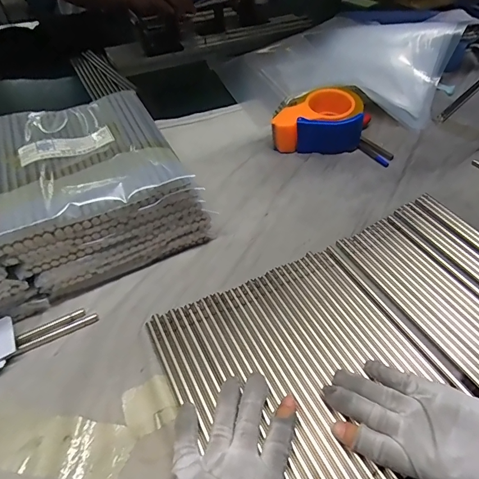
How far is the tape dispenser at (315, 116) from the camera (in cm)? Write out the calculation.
Opposite edges: (271, 119), (370, 118)
Physical span ≈ 16.2 cm
Apparent span = √((370 − 271)² + (119 − 118)²) = 99 px
Focal length ≈ 370 px
Distance from the camera = focal length × physical span ÷ apparent span = 370 × 16.2 ÷ 99 = 60.5 cm
